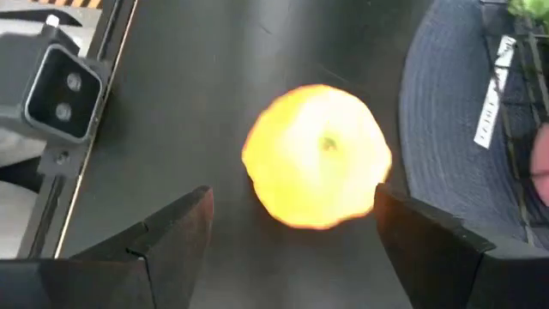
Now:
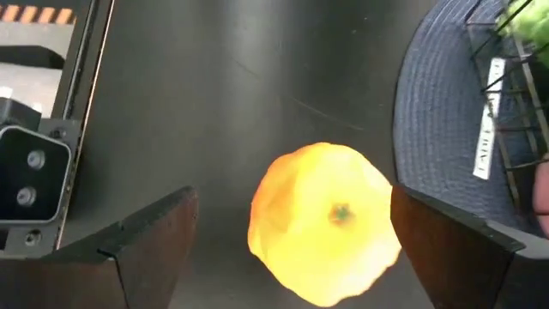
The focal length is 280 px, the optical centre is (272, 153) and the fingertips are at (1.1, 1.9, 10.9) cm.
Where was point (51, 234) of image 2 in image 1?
[79, 158]
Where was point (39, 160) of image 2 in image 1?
[76, 83]
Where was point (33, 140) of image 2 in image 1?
[72, 65]
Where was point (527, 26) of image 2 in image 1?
[538, 4]
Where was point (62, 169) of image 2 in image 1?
[93, 98]
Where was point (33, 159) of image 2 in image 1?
[71, 81]
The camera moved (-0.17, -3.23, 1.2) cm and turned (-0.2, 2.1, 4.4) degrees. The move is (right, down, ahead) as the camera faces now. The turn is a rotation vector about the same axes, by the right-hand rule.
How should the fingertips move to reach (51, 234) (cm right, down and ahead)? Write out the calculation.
In image 1: (79, 158)
Lens distortion: small
Without the rotation = (79, 158) rotated by (0.2, -2.1, -4.4) degrees = (64, 173)
Shift in y = 173 − 234 = -61 px
Pixels from centre = 173 − 153 = 20 px
Depth = (focal length × move down − pixels from centre × move ahead) / shift = (280 × (-3.23) − 20 × 1.2) / (-61) = (-904.4 − 24) / (-61) = -928.4 / (-61) = 15.2 cm
Right of the camera ≈ -12.2 cm
Down from the camera ≈ 4.5 cm
From the fingertips = (right, down, depth) − fingertips = (-12.2, 4.5, 15.2) − (1.1, 1.9, 10.9) = (-13.3, 2.6, 4.3) cm
Is that point where the fingertips would close? no
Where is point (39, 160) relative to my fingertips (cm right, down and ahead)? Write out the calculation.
In image 1: (76, 83)
Lens distortion: small
Without the rotation = (76, 83) rotated by (0.2, -2.1, -4.4) degrees = (55, 96)
Shift in y = 96 − 160 = -64 px
Pixels from centre = 96 − 153 = -57 px
Depth = (focal length × move down − pixels from centre × move ahead) / shift = (280 × (-3.23) − (-57) × 1.2) / (-64) = (-904.4 − (-68.4)) / (-64) = -836 / (-64) = 13.1 cm
Right of the camera ≈ -11.1 cm
Down from the camera ≈ 0.3 cm
From the fingertips = (right, down, depth) − fingertips = (-11.1, 0.3, 13.1) − (1.1, 1.9, 10.9) = (-12.2, -1.6, 2.2) cm
Is that point where the fingertips would close? no
